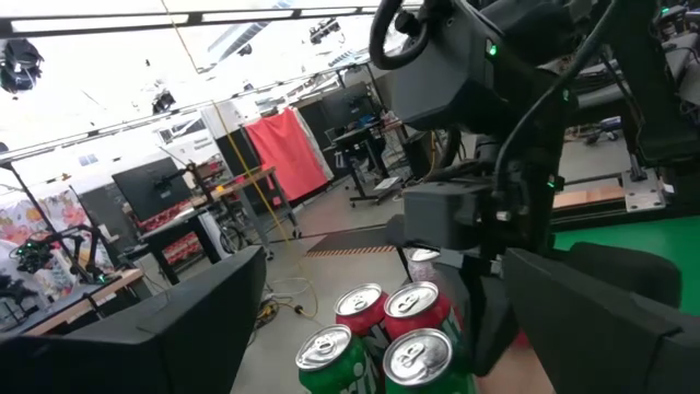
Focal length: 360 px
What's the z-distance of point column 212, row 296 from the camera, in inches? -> Roughly 2.9 in.
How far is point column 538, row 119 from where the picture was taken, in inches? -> Somewhere near 8.6 in.
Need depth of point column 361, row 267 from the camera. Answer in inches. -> Depth: 116.0 in.
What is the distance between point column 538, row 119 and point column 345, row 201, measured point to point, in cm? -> It comes to 488.7 cm.
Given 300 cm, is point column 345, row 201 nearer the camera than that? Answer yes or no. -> No
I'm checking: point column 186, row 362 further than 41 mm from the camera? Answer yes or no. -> Yes
